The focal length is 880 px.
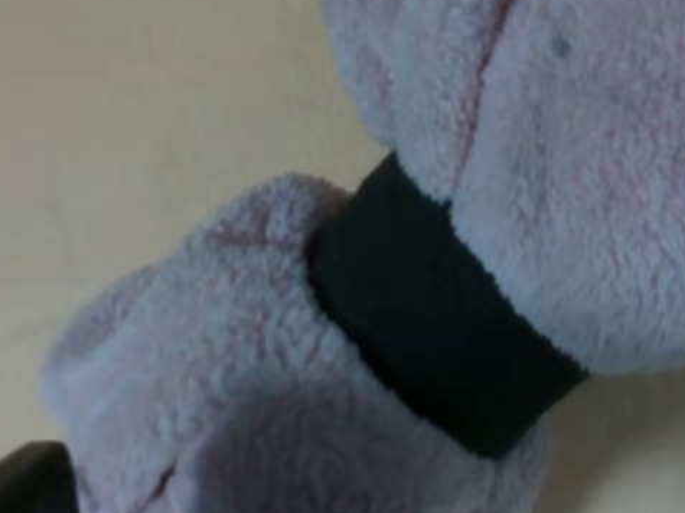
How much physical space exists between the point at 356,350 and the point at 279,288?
19 mm

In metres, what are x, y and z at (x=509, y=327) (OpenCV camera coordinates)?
(0.027, 0.011, 0.140)

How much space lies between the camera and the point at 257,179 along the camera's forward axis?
0.228 meters

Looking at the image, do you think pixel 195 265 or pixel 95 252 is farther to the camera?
pixel 95 252

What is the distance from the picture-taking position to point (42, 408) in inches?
10.04

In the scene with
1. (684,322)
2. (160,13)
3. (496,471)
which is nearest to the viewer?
(684,322)

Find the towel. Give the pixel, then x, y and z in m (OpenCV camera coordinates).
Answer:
(597, 149), at (0.038, -0.016, 0.129)

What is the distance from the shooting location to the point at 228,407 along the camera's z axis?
14.6 centimetres

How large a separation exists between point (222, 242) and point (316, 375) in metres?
0.037

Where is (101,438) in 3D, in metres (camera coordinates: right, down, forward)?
(-0.043, 0.032, 0.158)

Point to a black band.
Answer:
(437, 322)

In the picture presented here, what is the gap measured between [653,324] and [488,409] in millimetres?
32

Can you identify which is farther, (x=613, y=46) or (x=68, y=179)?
(x=68, y=179)

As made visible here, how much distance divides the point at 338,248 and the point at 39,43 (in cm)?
13.3

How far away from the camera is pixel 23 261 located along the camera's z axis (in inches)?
9.96

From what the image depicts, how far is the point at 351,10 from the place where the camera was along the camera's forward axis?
0.517ft

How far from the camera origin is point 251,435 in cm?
14.3

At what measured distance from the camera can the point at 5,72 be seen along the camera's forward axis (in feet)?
0.819

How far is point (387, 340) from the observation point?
14.7cm
